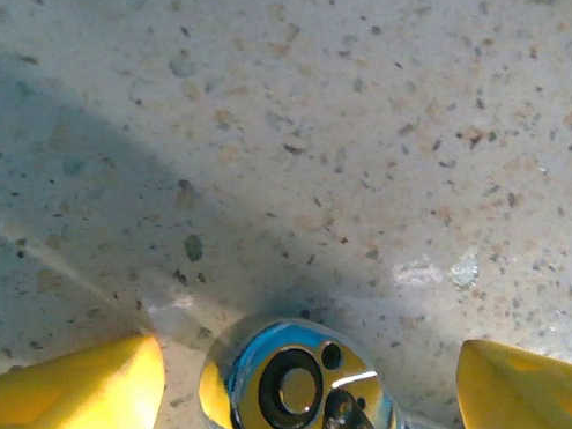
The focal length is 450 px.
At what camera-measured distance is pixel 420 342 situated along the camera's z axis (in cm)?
11.1

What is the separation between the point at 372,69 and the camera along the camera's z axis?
0.081m

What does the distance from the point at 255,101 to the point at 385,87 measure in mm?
25

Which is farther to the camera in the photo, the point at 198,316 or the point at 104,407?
the point at 198,316

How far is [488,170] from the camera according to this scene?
3.78 inches

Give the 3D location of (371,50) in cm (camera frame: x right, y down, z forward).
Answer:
(1.5, -3.0, 8.0)

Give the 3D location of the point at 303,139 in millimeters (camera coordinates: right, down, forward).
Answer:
(3, -14, 84)

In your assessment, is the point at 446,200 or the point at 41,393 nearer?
the point at 41,393

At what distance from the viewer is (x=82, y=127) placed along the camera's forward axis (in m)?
0.074

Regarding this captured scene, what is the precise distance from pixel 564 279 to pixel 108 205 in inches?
4.39

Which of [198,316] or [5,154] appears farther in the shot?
[198,316]

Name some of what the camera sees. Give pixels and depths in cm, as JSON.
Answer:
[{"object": "single ratchet", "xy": [299, 390], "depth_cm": 8.6}]

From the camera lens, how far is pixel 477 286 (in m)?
0.109

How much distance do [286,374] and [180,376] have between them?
2.6cm

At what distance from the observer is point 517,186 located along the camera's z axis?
100 millimetres

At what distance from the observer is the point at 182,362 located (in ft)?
0.317

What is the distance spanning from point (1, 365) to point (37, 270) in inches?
0.86

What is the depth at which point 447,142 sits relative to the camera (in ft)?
0.298
